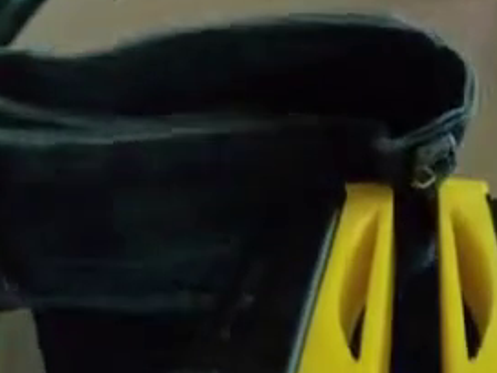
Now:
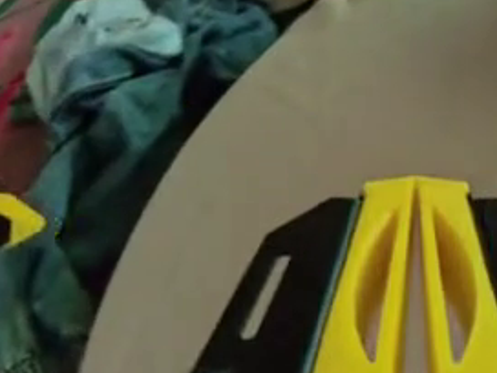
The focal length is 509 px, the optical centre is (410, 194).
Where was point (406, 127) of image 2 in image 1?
out of view
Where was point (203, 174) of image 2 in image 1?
[63, 11]
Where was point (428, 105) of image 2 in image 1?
out of view
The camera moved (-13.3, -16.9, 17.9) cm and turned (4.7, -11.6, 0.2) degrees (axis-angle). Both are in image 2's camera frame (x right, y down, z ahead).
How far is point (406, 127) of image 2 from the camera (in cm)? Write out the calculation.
Same point in image 1: out of view, so can't triangulate
Depth ≈ 48.0 cm
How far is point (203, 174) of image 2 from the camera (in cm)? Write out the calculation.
Same point in image 1: (63, 11)
Lens distortion: too large to triangulate
Depth ≈ 47.6 cm
